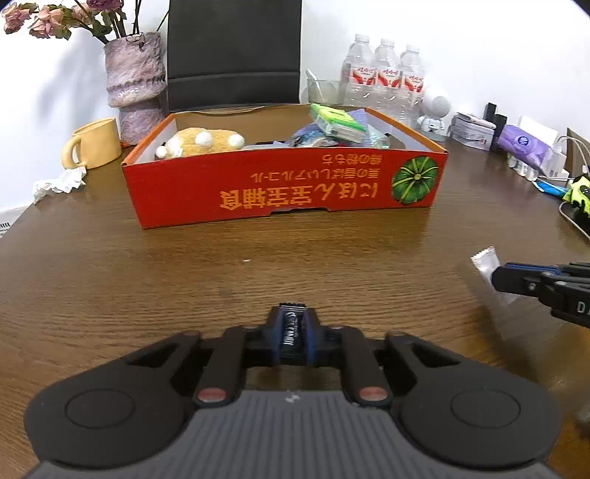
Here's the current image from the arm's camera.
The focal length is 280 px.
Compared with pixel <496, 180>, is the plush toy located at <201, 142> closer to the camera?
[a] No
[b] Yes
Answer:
[b]
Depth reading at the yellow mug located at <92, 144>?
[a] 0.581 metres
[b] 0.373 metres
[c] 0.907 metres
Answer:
[b]
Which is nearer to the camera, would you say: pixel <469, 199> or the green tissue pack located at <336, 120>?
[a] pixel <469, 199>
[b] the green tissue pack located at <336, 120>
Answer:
[b]
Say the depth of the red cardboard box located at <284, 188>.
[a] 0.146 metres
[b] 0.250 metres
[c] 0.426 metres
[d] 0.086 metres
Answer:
[b]
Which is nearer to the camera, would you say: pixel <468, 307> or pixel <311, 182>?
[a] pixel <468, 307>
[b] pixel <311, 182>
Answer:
[a]
